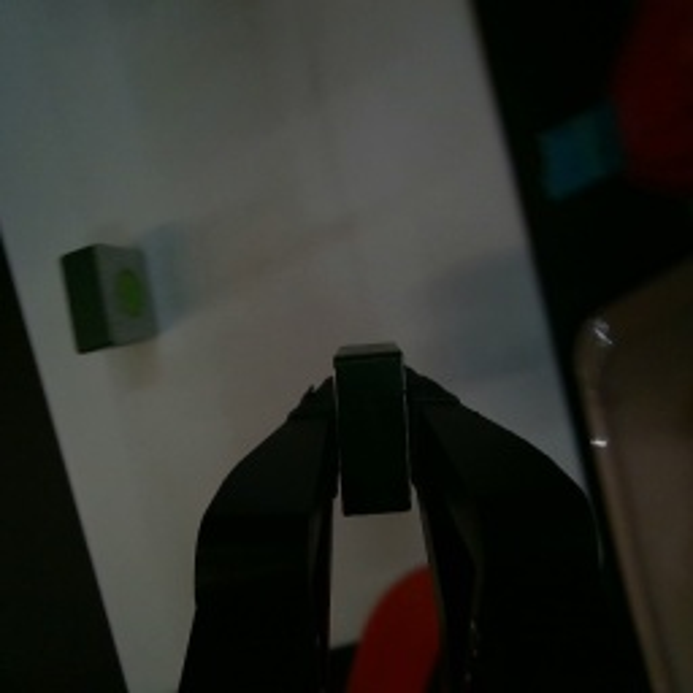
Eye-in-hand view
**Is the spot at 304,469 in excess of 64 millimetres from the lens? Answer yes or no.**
yes

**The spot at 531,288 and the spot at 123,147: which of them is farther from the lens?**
the spot at 123,147

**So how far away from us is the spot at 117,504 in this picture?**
244 millimetres

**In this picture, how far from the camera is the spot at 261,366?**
222 millimetres

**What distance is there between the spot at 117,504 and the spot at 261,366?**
109 millimetres

